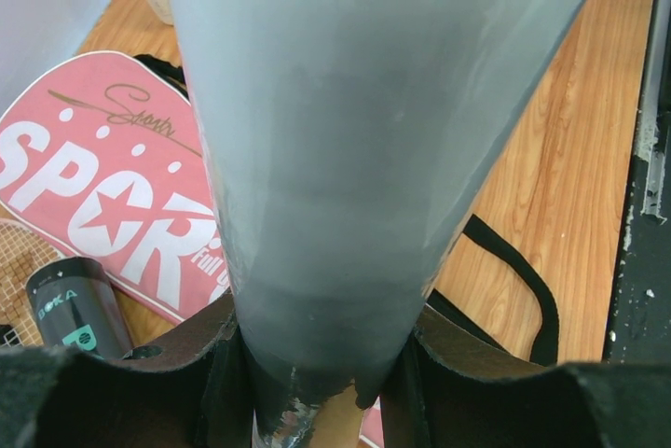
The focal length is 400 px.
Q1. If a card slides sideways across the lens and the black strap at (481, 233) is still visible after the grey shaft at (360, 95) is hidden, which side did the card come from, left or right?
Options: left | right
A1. left

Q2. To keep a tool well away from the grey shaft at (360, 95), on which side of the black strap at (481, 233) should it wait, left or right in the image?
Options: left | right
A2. right

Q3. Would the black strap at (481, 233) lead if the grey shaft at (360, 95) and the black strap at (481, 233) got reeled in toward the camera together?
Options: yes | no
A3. no

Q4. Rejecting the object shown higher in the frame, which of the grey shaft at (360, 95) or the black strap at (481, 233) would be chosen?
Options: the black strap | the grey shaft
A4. the black strap

